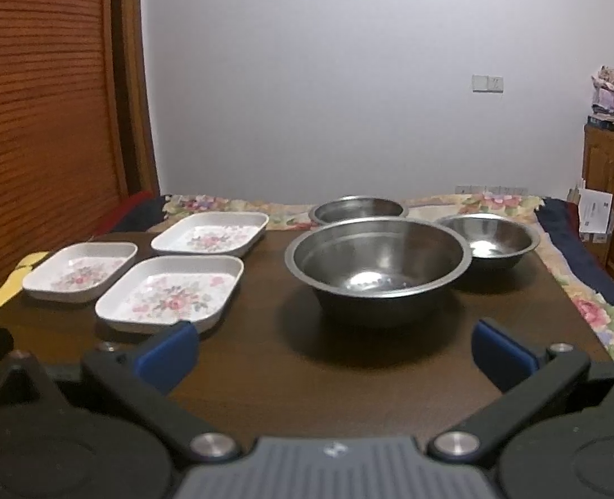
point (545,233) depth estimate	112.2 centimeters
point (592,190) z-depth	165.2 centimeters
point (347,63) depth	197.7 centimeters
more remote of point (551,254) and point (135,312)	point (551,254)
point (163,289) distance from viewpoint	47.2 centimeters
